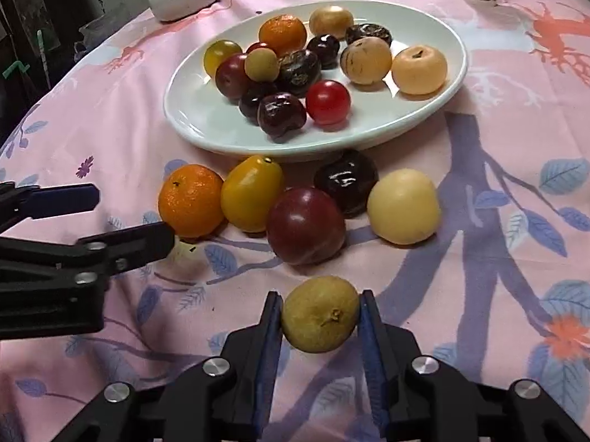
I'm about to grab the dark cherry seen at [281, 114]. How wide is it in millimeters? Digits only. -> 33
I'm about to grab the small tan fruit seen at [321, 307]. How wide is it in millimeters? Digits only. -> 25
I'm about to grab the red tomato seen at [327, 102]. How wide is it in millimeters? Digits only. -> 30
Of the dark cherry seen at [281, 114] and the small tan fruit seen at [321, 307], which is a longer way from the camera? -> dark cherry
